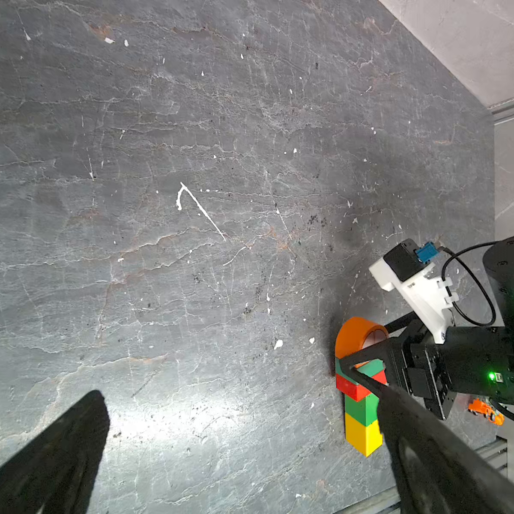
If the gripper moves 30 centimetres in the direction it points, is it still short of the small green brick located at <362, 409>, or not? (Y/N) N
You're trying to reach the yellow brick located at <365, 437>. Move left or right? right
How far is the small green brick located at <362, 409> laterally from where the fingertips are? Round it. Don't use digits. right: fourteen centimetres
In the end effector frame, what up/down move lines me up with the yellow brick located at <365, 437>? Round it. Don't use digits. down: twenty-six centimetres
